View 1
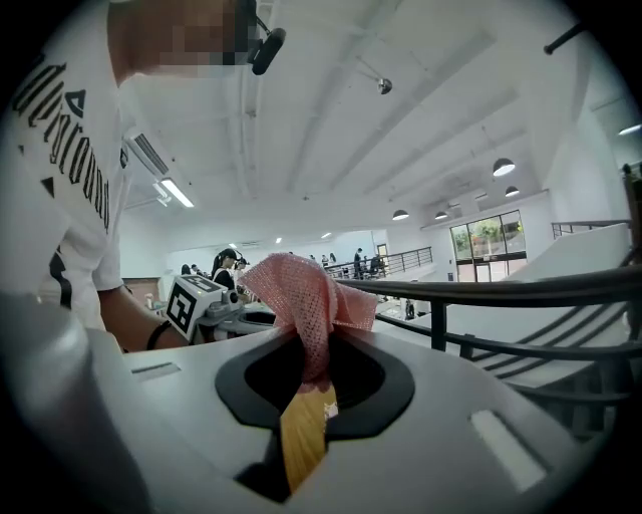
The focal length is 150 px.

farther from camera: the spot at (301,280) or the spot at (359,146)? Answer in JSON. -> {"estimate": "spot at (359,146)"}
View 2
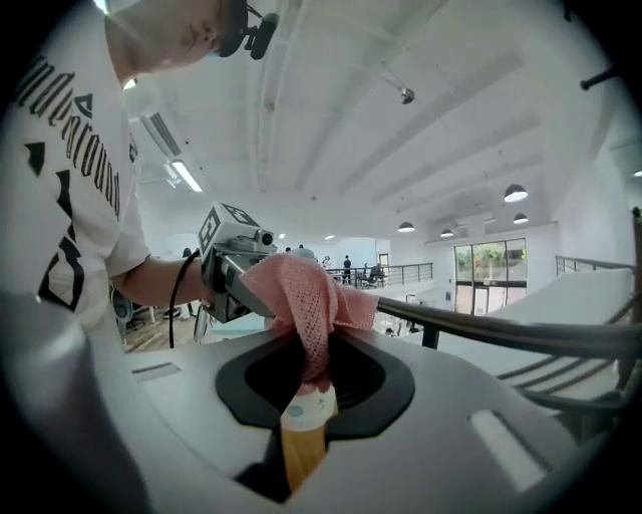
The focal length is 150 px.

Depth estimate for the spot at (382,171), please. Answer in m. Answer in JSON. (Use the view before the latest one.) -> {"estimate_m": 4.19}
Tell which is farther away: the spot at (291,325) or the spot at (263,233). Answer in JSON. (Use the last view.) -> {"estimate": "spot at (263,233)"}
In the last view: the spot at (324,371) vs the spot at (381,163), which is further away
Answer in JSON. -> {"estimate": "spot at (381,163)"}
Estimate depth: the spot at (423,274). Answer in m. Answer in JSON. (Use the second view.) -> {"estimate_m": 6.07}
